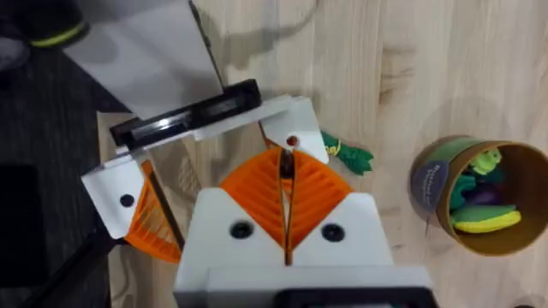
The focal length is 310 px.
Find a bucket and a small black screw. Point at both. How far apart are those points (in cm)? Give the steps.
Bucket: pixel (448, 157), depth: about 37.4 cm
Small black screw: pixel (331, 230), depth: about 14.4 cm
Difference in the image plane: about 18.1 cm
Depth difference = 37.4 - 14.4 = 23.0 cm
Straight-line distance = sqrt(difference in the image plane^2 + depth difference^2) = sqrt(18.1^2 + 23.0^2) = 29.3 cm
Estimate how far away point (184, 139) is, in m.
0.400
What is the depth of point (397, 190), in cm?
44.7
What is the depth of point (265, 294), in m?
0.101
